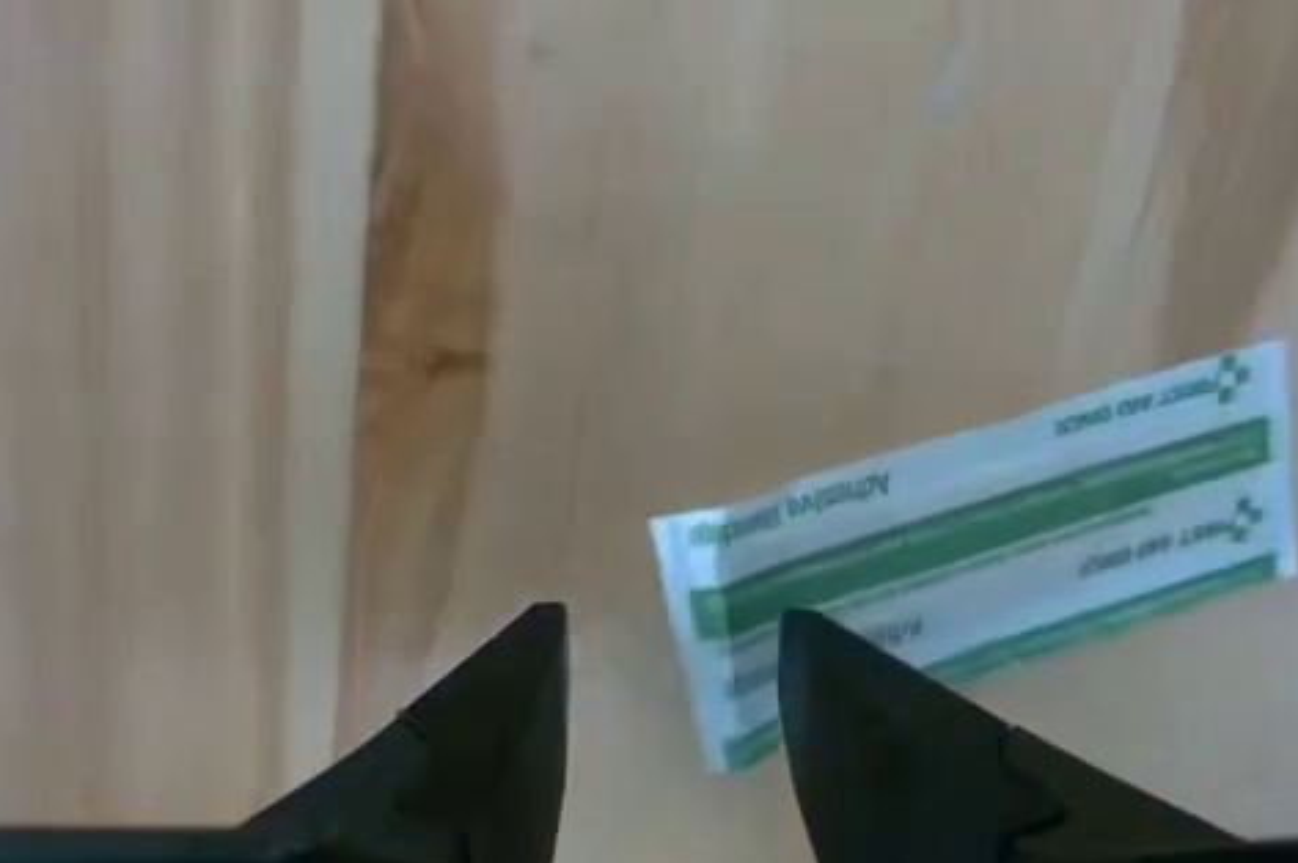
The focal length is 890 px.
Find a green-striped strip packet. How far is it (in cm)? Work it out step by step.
Location: (1016, 534)
Endpoints: (677, 650), (1295, 470)
Size in the image = sqrt((1295 - 677)**2 + (650 - 470)**2) = 644 px
Actual size ~ 8.7 cm
Distance from the camera = focal length * actual size / size in the image = 890 * 8.7 / 644 = 12.0 cm
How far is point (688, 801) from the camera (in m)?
0.122
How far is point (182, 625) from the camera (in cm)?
10.9
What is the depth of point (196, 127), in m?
0.096
